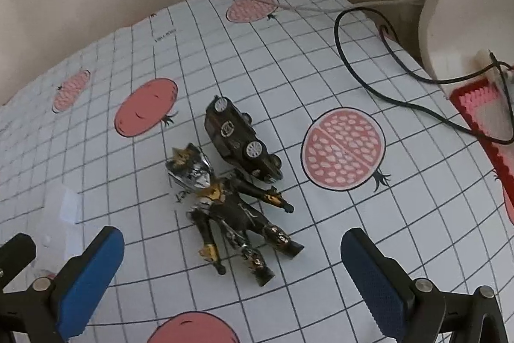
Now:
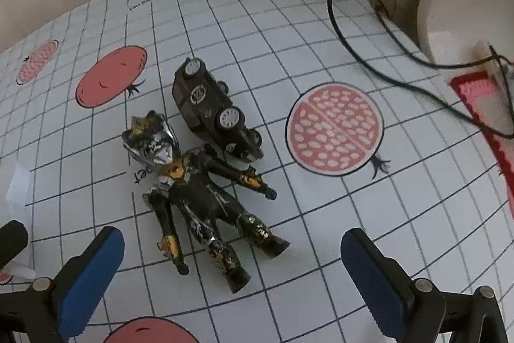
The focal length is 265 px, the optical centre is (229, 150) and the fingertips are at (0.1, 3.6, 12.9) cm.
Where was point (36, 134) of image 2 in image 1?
[80, 160]
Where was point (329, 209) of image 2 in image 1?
[337, 218]
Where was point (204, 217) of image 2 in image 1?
[236, 228]
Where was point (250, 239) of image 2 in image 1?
[273, 244]
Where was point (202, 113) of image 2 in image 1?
[232, 145]
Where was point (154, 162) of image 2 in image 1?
[195, 186]
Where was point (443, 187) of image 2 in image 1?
[439, 195]
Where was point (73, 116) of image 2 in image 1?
[114, 145]
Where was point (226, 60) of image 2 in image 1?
[248, 92]
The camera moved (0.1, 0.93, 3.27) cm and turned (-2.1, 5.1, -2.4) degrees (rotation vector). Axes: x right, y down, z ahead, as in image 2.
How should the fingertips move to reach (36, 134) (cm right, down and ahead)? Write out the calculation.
Same point in image 1: (80, 160)
Lens distortion: too large to triangulate
Depth ≈ 18.7 cm
Right of the camera ≈ -17.0 cm
Down from the camera ≈ -1.3 cm
Offset = (right, down, depth) − fingertips = (-17.0, -1.3, 18.7) − (0.1, 3.6, 12.9) = (-17.1, -4.9, 5.8) cm
Would closing now pinch that exact spot? no
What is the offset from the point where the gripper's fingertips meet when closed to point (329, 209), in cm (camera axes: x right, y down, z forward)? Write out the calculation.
Same point in image 1: (337, 218)
Lens distortion: too large to triangulate
Depth ≈ 13.2 cm
Right of the camera ≈ 5.3 cm
Down from the camera ≈ 3.2 cm
Offset = (right, down, depth) − fingertips = (5.3, 3.2, 13.2) − (0.1, 3.6, 12.9) = (5.2, -0.4, 0.3) cm
Would closing now pinch that exact spot? no
